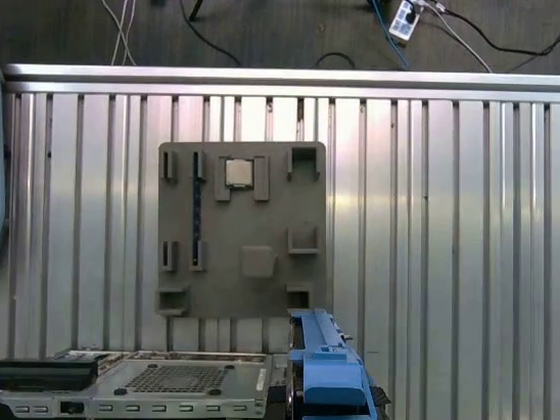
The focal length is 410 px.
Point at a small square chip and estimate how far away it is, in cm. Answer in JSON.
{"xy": [240, 172], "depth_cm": 49.5}
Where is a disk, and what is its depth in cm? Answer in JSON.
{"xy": [330, 410], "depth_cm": 11.9}
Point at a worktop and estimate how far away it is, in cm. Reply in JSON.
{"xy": [463, 257], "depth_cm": 51.4}
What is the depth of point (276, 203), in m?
0.502
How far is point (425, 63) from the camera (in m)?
1.371
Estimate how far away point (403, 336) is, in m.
0.510
